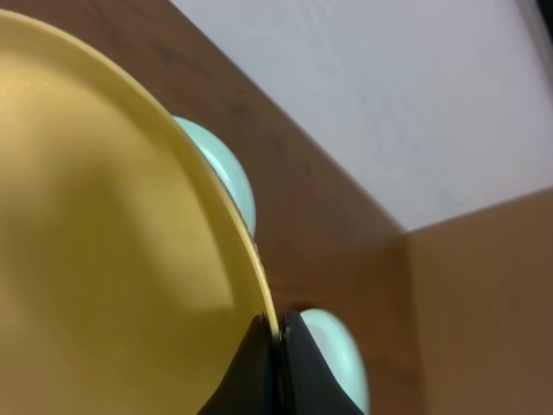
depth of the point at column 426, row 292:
79.0 centimetres
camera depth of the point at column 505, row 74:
57.4 centimetres
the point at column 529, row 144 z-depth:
67.1 centimetres
